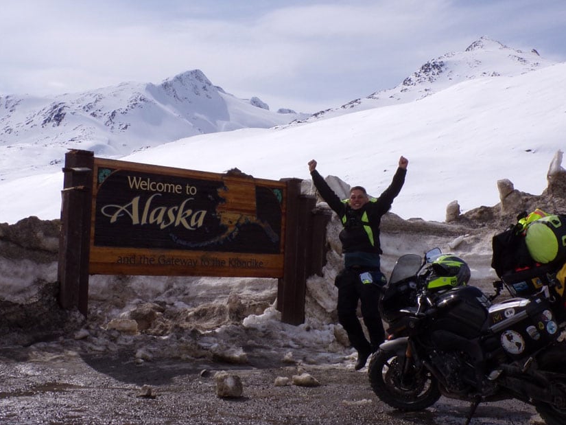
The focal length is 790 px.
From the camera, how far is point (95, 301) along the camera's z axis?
9794 mm

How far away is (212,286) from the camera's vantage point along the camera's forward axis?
33.3 ft

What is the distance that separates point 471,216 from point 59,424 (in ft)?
22.6

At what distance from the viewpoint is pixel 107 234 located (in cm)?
801

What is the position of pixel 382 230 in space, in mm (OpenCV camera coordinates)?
(1259, 226, 9917)

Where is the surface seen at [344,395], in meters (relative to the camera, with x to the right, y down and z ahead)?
(0.46, 1.37, 5.90)

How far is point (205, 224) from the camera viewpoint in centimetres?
865

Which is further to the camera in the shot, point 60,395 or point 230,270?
point 230,270

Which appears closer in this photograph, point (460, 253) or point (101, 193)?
point (101, 193)

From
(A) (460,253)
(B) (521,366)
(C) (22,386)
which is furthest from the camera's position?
(A) (460,253)

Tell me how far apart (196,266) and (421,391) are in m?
3.75

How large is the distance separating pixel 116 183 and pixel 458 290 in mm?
4149

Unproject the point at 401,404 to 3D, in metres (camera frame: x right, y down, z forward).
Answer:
(0.81, 1.31, 5.37)

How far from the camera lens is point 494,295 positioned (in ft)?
17.7

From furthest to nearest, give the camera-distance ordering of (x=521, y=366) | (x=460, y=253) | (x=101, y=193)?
1. (x=460, y=253)
2. (x=101, y=193)
3. (x=521, y=366)

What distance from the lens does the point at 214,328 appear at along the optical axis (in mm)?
8679

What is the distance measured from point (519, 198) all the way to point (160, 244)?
460 cm

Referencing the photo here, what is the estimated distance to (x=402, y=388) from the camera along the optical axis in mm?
5391

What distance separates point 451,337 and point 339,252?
4775 millimetres

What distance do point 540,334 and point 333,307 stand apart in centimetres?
446

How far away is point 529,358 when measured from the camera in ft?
15.8

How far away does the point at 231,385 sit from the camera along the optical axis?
561 centimetres

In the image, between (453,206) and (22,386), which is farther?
(453,206)
